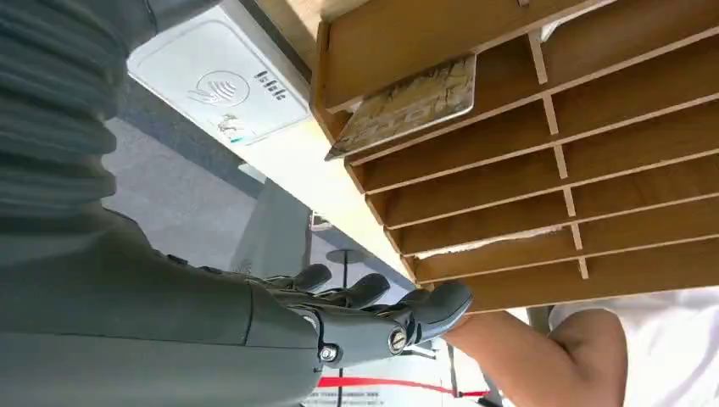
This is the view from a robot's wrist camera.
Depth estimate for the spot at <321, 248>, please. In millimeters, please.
about 2523 millimeters
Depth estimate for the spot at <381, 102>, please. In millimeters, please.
about 158 millimeters
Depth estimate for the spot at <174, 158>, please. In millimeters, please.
about 1671 millimeters
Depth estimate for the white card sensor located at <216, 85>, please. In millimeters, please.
about 220 millimeters
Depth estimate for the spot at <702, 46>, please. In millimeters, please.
about 150 millimeters
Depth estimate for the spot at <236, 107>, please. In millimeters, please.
about 236 millimeters
